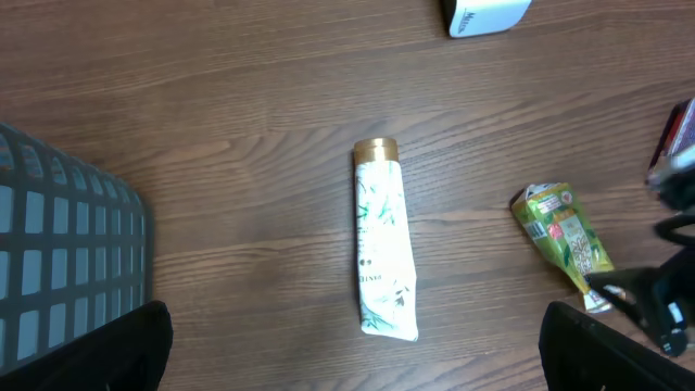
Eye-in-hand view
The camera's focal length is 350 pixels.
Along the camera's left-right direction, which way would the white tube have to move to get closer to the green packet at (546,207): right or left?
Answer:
Right.
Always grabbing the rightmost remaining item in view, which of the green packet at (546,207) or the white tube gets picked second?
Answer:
The white tube.
